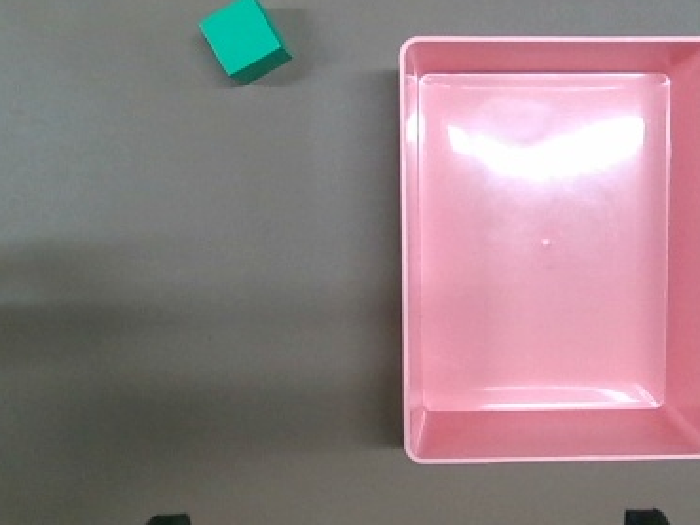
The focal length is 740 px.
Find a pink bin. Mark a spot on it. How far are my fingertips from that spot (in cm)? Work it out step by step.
Where the fingertips would meet: at (409, 522), depth ≈ 16.4 cm
Pink bin: at (410, 254), depth ≈ 59.0 cm
Ahead = object depth - fingertip depth = 59.0 - 16.4 = 42.6 cm
Right of the fingertips ≈ -2.7 cm
Down from the fingertips ≈ -6.0 cm
Distance = √(ahead² + right² + down²) = √(42.6² + (-2.7)² + (-6.0)²) = 43.1 cm
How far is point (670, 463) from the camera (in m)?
0.668
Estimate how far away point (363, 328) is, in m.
0.653
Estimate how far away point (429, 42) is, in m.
0.548
